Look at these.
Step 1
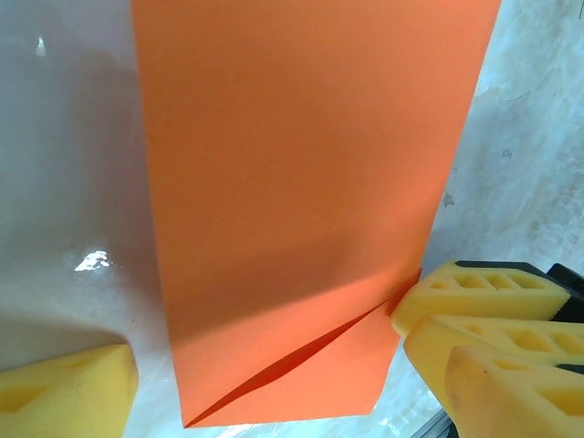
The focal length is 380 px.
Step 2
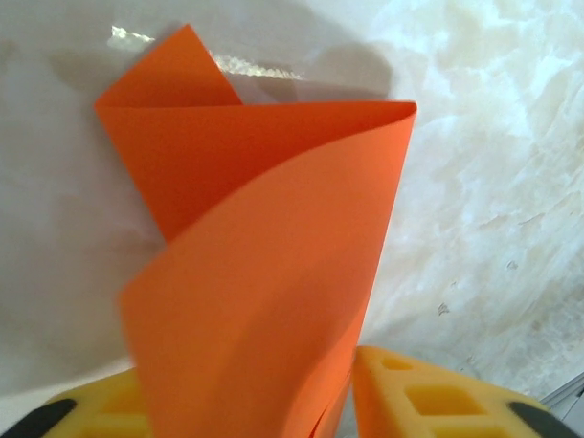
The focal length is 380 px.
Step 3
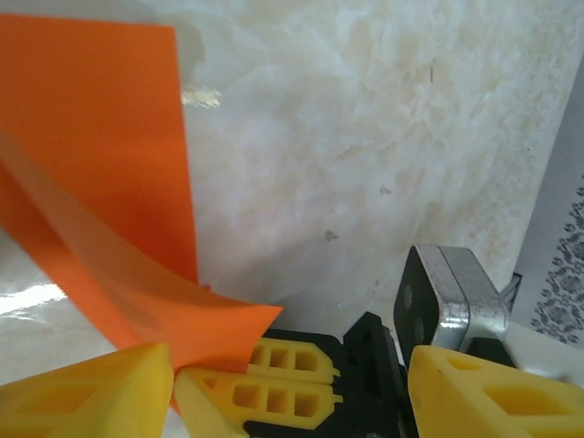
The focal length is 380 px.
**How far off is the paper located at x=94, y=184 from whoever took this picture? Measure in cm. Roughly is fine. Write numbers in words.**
Eleven centimetres.

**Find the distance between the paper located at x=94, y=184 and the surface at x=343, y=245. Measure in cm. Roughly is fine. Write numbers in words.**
Fifteen centimetres.

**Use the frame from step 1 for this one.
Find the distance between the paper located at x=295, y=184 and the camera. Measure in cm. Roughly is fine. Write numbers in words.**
Ten centimetres.

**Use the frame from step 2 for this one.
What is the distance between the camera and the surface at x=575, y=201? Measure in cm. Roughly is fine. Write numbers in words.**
Twenty-one centimetres.

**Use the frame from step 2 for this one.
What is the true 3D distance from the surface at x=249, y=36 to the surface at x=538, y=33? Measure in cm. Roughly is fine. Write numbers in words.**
Ten centimetres.

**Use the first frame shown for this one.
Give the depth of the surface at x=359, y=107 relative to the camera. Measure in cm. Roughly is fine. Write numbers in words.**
Eleven centimetres.

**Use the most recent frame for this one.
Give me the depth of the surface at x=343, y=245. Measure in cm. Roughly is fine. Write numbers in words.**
Twenty-two centimetres.

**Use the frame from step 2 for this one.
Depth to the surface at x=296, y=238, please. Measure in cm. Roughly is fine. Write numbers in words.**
Seven centimetres.

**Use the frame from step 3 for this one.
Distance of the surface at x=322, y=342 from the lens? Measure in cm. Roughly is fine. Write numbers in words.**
Sixteen centimetres.

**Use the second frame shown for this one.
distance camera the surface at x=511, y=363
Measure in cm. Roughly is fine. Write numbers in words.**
Twenty-nine centimetres.

